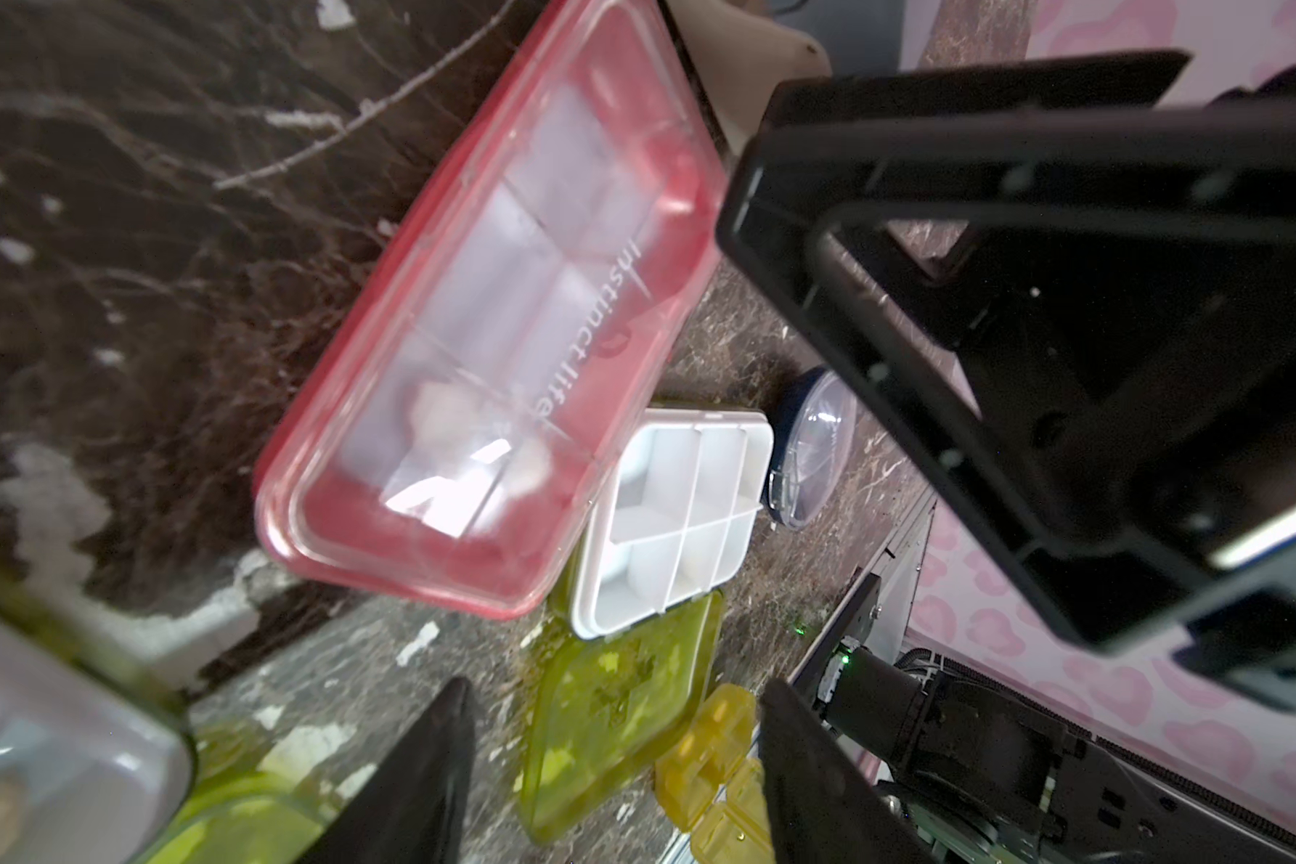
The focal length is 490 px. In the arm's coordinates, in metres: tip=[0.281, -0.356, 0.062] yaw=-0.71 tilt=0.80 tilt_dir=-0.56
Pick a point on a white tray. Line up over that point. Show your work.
White tray: pixel (673, 514)
Where the gripper would land: (479, 583)
Gap right in the image: about 0.058 m
Gap up in the image: about 0.003 m
Image right, in the arm's axes = (cos(yaw), sin(yaw)) = (cos(-0.71), sin(-0.71)) = (0.758, -0.652)
Image up, in the arm's axes = (-sin(yaw), cos(yaw)) = (0.652, 0.758)
Move = gap right * image right + gap up * image up = 0.058 * (0.758, -0.652) + 0.003 * (0.652, 0.758) = (0.046, -0.036) m
New position = tip + move = (0.281, -0.356) + (0.046, -0.036) = (0.327, -0.392) m
Length of the move = sqrt(0.046^2 + (-0.036)^2) = 0.058 m
Already lined up (within 0.02 m)? 0.058 >= 0.02, so no
